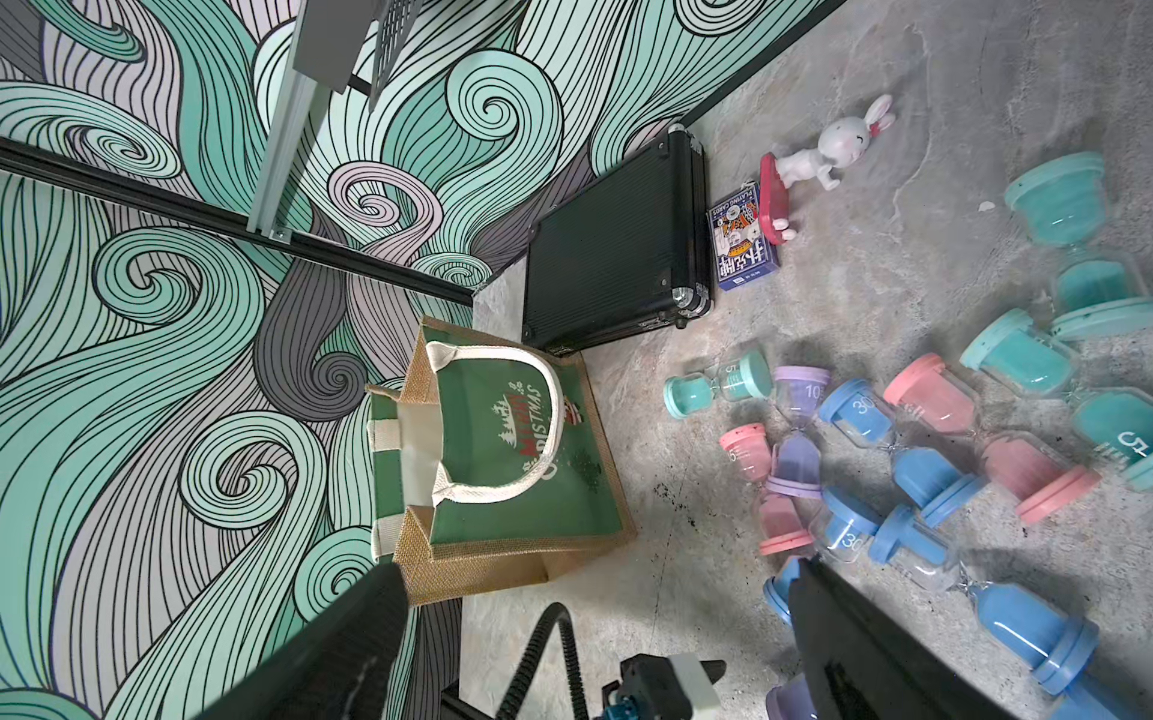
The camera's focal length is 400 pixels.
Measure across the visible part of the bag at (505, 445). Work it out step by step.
True span ≈ 28.4 cm
Edge pixels: (373, 470), (602, 428)
Span in pixels = √((602 − 373)² + (470 − 428)²) = 233 px
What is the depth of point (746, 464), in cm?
39.8
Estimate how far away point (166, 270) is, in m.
0.62
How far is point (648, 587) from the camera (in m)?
0.45
